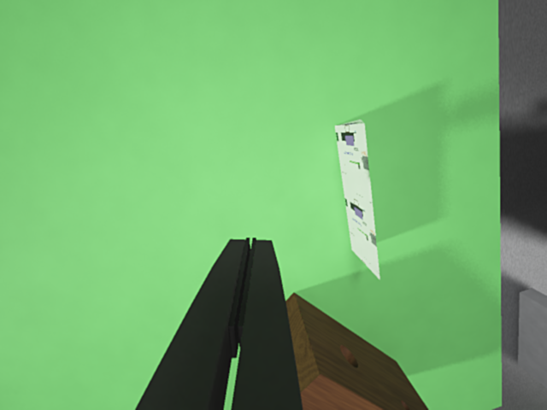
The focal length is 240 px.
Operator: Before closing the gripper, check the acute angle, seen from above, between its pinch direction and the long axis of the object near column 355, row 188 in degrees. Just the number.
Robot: 76
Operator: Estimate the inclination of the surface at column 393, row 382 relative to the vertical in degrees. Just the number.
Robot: 0
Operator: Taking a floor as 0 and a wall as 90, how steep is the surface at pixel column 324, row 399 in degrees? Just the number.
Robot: 0
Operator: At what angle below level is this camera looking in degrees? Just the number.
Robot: 72
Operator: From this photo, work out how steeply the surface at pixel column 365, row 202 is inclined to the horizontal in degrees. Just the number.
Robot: 90
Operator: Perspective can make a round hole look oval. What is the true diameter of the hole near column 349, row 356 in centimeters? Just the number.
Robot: 1.9
